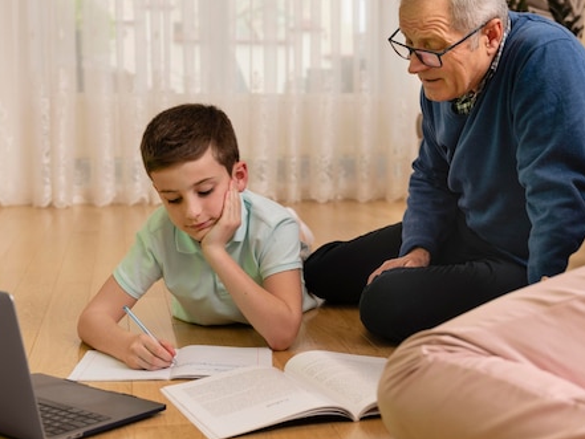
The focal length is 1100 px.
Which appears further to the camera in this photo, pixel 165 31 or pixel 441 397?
pixel 165 31

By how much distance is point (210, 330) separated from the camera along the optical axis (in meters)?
2.71

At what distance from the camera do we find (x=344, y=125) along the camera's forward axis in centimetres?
567

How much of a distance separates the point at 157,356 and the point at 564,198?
87 centimetres

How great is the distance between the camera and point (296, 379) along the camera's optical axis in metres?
2.12

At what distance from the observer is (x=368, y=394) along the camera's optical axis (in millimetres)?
2001

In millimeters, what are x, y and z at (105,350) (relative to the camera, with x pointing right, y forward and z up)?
(-404, 2374, -284)

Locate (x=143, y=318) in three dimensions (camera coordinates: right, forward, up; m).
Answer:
(-0.39, 2.86, -0.26)

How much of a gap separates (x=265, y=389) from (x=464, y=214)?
2.63 feet

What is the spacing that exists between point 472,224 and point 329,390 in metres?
0.62

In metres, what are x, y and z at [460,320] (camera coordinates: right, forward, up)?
(0.23, 1.50, -0.14)

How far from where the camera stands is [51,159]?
17.7ft

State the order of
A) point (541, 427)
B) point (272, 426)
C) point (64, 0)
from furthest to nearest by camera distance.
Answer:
point (64, 0)
point (272, 426)
point (541, 427)

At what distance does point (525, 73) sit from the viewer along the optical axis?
2.12m

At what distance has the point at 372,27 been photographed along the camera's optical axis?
18.3 feet

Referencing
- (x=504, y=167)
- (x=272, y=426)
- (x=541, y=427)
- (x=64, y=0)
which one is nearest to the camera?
(x=541, y=427)

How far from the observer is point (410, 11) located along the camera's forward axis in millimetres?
2118

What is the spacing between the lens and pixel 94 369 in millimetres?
2271

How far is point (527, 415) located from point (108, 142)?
427 centimetres

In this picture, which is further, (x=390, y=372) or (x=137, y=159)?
(x=137, y=159)

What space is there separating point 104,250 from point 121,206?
1481 mm

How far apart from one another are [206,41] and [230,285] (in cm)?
327

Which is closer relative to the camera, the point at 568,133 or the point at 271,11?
the point at 568,133
